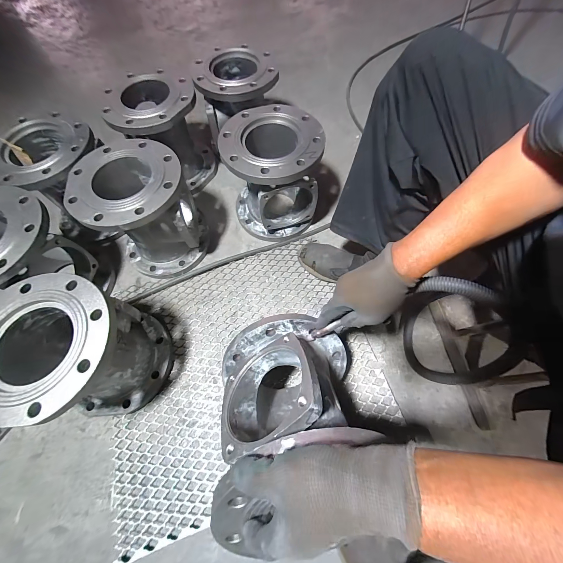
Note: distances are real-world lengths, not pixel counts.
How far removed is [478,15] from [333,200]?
1.369 metres

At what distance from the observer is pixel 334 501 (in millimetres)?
195

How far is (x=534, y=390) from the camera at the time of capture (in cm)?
33.1

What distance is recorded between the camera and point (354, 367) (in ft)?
1.984

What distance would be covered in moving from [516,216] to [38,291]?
694 mm

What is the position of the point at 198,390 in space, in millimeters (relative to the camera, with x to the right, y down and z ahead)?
(-196, 256, 603)

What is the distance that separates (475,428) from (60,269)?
3.645 ft

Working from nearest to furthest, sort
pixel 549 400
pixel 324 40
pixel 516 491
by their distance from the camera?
pixel 516 491 < pixel 549 400 < pixel 324 40

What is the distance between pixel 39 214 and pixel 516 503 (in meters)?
0.793

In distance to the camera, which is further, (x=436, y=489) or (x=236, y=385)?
(x=236, y=385)

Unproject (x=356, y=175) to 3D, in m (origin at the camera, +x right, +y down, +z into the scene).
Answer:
(0.146, -0.207, 0.497)

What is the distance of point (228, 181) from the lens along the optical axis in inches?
34.07

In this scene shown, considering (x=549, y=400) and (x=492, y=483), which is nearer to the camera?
(x=492, y=483)

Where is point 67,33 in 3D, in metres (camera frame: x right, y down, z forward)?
(-1.114, -1.288, 1.329)

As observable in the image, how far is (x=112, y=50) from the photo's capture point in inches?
48.23

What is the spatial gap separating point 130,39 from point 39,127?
103.4 centimetres

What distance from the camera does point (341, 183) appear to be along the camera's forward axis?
0.868m

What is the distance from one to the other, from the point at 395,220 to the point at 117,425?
2.423 ft

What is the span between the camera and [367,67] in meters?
1.118

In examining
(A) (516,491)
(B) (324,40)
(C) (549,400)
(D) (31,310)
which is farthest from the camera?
(B) (324,40)

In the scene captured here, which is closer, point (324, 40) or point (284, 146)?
point (284, 146)

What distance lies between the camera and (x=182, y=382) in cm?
61.1

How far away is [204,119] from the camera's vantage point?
3.295 ft
